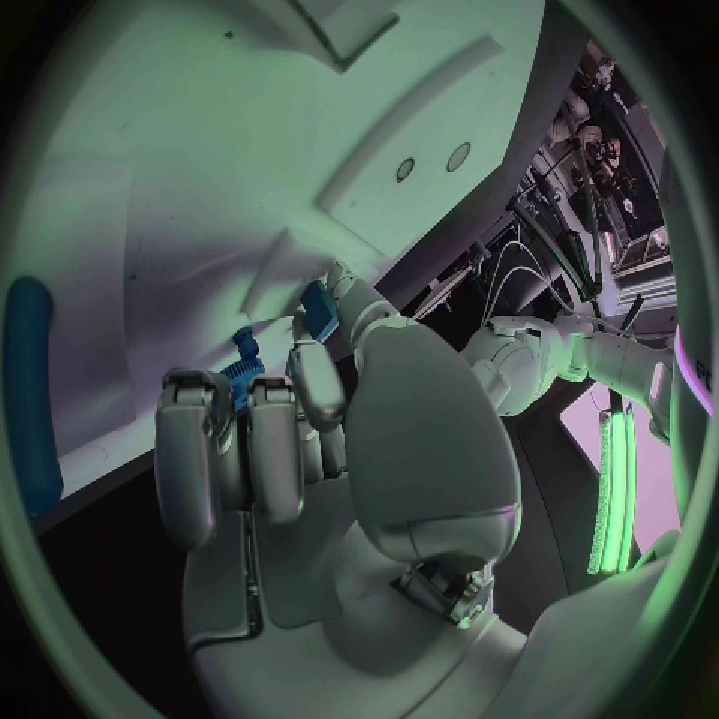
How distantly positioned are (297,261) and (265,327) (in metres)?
0.07

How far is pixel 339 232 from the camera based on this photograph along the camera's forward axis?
0.373 feet

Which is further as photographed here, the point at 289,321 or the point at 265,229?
the point at 289,321

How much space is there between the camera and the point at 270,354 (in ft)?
0.65

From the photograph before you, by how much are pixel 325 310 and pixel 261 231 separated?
54mm

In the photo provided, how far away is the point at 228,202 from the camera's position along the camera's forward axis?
0.181ft

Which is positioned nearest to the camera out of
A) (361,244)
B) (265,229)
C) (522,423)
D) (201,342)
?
(265,229)

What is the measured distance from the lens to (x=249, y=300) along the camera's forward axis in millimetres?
105

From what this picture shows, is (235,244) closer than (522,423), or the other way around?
(235,244)

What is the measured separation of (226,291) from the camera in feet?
0.29

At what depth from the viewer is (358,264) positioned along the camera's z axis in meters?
0.16

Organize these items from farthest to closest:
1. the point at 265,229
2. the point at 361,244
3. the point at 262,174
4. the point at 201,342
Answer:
the point at 361,244
the point at 201,342
the point at 265,229
the point at 262,174

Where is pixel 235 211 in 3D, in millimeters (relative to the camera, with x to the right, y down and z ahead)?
(-44, -44, 60)

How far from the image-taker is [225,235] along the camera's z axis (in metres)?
0.06

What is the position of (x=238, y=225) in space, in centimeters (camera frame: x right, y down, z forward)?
(-4.5, -4.2, 6.6)

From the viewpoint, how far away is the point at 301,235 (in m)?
0.09

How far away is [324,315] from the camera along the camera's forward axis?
12.2 cm

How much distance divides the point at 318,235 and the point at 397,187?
0.168 ft

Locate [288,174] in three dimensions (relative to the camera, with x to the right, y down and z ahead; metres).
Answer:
(-0.025, -0.056, 0.062)

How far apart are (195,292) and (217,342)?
0.159ft

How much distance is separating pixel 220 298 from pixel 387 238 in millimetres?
119

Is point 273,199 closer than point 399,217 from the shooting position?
Yes

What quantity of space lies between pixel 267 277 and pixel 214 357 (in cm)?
7.0
